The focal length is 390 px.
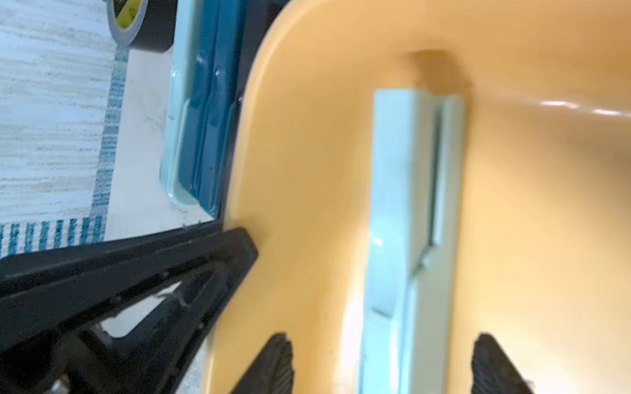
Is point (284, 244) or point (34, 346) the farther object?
point (284, 244)

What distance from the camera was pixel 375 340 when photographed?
167mm

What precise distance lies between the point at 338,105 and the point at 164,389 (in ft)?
0.395

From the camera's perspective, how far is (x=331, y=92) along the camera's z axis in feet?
0.557

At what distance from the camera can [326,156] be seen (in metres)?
0.184

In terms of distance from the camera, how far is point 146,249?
0.167 metres

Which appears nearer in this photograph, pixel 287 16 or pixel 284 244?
pixel 287 16

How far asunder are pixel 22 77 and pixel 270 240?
43.0 centimetres

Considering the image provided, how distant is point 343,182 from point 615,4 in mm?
135

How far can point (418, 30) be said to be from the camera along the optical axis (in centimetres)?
12.9

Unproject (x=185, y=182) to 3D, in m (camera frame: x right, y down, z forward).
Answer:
(-0.085, -0.012, 0.288)

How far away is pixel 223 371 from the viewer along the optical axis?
0.613 feet

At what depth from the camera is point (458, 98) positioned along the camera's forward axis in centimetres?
15.2

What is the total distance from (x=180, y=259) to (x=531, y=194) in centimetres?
13.5

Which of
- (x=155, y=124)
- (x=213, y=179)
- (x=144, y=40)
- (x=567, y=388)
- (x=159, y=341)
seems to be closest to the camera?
(x=567, y=388)

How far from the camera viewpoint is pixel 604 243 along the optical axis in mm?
126

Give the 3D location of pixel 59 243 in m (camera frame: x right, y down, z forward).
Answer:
(-0.308, 0.047, 0.563)

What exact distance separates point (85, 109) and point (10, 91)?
0.068 metres

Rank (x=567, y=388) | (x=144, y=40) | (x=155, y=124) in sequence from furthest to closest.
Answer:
1. (x=155, y=124)
2. (x=144, y=40)
3. (x=567, y=388)

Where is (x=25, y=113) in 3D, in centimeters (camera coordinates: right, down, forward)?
(-31.1, -9.0, 48.5)

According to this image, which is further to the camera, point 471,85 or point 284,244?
point 284,244

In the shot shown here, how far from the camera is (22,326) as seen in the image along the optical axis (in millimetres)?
137

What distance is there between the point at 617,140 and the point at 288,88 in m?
0.123
